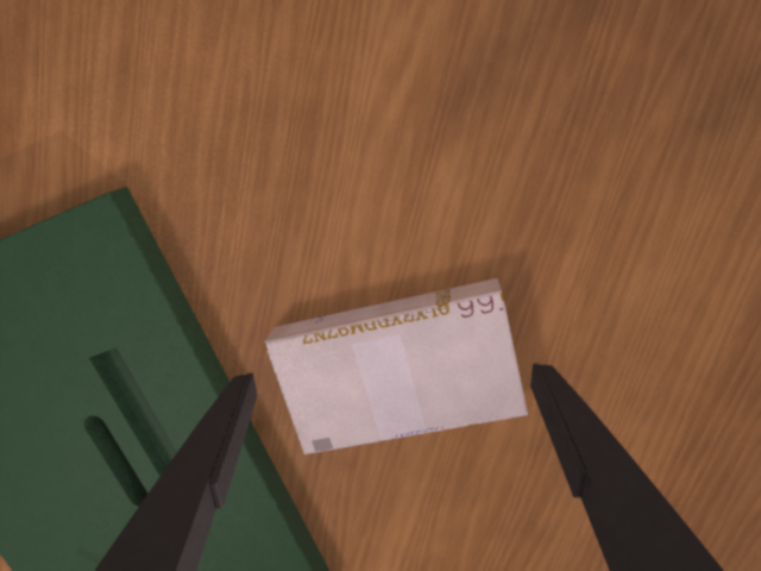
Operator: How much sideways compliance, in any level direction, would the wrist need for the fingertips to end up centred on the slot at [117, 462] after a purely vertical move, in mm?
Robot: 143
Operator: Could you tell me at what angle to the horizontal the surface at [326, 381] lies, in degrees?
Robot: 0
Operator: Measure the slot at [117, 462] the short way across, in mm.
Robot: 10
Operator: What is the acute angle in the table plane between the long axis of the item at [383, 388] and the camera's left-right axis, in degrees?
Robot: 15
